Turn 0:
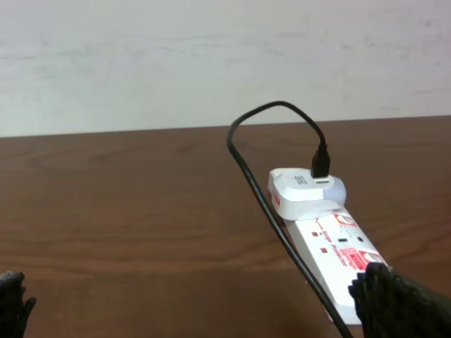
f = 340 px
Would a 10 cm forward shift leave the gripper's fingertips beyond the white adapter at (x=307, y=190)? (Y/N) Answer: N
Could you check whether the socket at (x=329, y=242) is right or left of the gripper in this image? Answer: right
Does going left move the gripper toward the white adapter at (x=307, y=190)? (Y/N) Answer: N
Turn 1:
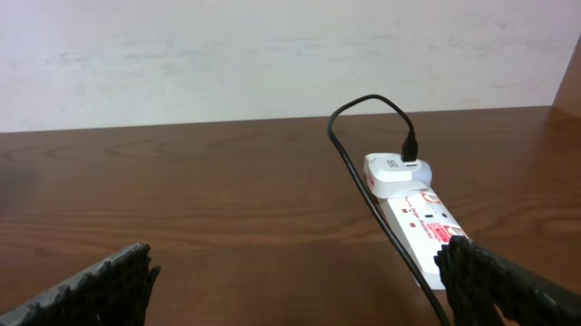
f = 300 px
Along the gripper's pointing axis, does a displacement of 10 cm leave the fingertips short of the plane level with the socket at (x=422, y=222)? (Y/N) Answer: Y
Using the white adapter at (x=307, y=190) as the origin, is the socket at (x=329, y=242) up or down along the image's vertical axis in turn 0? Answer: down
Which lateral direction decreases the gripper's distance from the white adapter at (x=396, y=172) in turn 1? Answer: right
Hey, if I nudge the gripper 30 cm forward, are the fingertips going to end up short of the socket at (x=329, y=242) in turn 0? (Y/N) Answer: N
